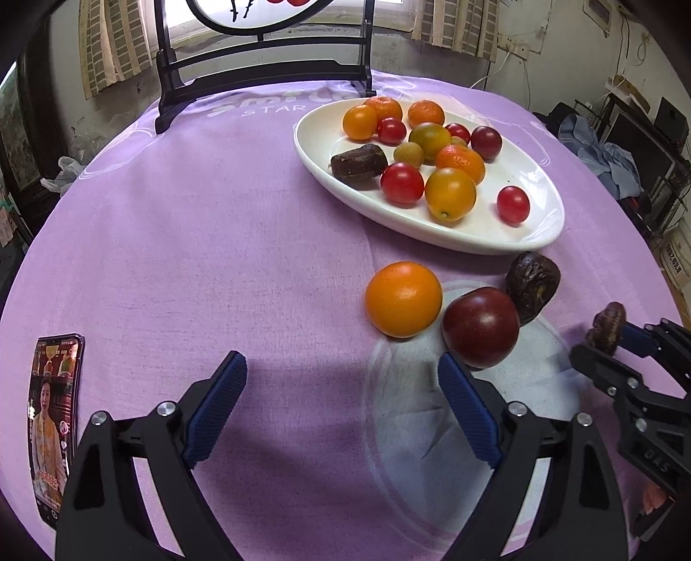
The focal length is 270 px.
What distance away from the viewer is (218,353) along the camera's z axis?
0.13 metres

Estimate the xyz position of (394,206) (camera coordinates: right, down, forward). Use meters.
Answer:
(0.039, -0.056, 0.183)

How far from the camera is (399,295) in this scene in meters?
0.12

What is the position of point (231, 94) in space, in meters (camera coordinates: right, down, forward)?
(-0.195, -0.337, 0.352)

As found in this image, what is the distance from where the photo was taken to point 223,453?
98mm

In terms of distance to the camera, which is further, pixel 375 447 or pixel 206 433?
pixel 375 447

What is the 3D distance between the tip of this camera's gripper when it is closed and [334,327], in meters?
0.01

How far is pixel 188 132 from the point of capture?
0.27m

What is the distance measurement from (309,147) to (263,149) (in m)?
0.07

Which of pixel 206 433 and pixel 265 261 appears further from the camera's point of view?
pixel 265 261

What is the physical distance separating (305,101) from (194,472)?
423mm

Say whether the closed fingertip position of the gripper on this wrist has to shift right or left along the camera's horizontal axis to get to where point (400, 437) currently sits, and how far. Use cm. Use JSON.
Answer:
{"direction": "right", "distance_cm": 2.8}

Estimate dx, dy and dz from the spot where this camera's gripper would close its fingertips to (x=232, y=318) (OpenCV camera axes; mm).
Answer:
(-60, -16, 7)

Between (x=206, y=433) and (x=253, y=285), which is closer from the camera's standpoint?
(x=206, y=433)

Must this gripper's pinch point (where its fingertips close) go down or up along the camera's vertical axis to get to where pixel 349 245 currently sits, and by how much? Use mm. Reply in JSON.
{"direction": "up", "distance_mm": 60}

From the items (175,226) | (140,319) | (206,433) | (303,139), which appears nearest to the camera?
(206,433)

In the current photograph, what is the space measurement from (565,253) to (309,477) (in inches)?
10.60

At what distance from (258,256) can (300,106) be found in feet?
0.86

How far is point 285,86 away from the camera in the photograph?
1.224 ft

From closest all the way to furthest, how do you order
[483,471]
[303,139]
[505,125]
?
1. [483,471]
2. [303,139]
3. [505,125]

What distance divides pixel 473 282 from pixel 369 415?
10.6cm

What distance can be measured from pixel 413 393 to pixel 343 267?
8.3 cm

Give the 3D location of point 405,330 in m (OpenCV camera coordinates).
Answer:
(0.030, 0.022, 0.120)

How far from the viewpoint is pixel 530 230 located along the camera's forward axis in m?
0.18

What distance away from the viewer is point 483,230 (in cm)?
17.7

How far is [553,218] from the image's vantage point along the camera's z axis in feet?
0.55

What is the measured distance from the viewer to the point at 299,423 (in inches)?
4.32
